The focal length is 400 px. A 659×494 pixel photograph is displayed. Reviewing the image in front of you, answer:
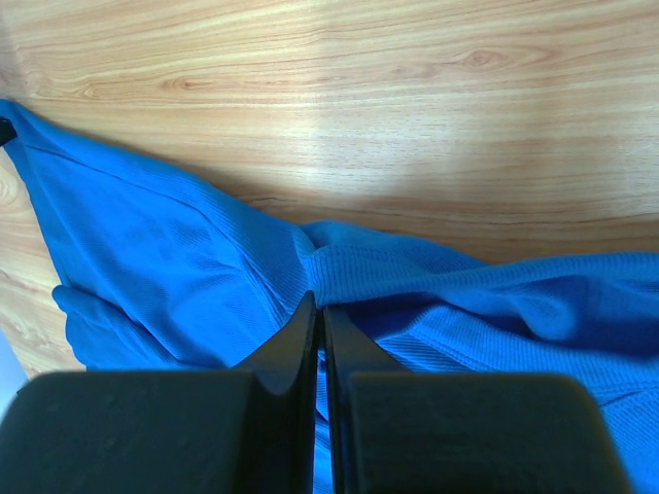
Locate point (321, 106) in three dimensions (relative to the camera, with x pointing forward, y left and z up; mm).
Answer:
(173, 1, 60)

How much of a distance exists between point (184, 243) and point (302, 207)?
9.8 centimetres

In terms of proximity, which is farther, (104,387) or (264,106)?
(264,106)

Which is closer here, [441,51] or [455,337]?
[441,51]

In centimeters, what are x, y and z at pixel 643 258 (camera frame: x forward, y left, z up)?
(12.9, -10.4, -0.4)

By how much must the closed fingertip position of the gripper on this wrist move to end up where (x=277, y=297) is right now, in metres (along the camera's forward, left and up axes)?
(0.050, 0.022, -0.006)

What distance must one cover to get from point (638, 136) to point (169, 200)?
233 mm

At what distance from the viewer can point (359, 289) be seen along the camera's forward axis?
0.485 ft

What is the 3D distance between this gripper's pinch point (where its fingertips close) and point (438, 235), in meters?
0.059

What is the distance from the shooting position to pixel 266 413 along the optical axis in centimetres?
4.2

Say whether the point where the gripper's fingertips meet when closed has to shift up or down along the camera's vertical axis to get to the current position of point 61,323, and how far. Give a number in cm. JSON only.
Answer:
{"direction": "down", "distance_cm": 6.6}

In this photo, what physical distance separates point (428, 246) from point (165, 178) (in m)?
0.155

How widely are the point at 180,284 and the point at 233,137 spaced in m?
0.122

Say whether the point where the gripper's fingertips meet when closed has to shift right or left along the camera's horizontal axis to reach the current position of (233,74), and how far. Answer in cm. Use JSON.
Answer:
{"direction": "left", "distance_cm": 4.3}

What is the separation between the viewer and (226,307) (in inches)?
10.24

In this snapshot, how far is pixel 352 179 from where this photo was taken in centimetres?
18.0

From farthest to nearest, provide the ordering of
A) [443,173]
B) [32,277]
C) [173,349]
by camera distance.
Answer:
[32,277]
[173,349]
[443,173]

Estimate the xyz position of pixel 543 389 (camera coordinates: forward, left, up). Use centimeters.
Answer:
(3.2, -1.8, -1.2)

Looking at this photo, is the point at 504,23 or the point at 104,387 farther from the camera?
the point at 504,23

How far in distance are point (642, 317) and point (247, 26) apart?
0.641 ft

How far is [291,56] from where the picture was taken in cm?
17.0

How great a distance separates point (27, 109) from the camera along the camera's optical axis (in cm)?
29.1

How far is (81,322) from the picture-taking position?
0.369 meters

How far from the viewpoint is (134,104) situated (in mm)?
232

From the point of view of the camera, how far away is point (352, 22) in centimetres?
15.2

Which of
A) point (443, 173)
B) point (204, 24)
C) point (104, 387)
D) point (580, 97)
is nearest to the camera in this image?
point (104, 387)

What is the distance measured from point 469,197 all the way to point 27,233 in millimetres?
412
